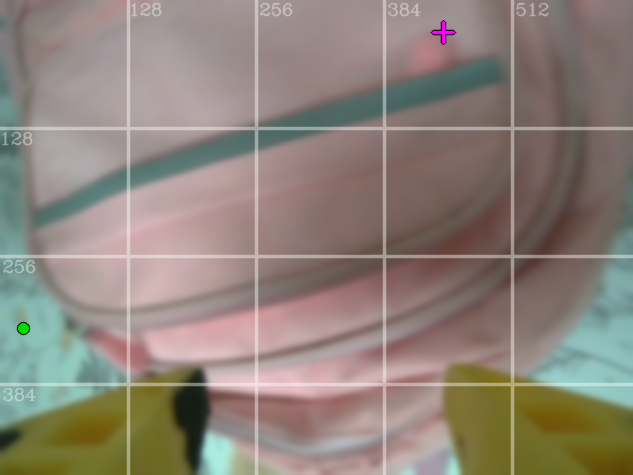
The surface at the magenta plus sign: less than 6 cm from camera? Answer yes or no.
No.

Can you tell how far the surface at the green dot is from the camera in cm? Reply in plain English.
The surface at the green dot sits about 33.4 cm away.

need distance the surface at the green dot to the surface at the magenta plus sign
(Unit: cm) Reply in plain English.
They're about 39.3 cm apart.

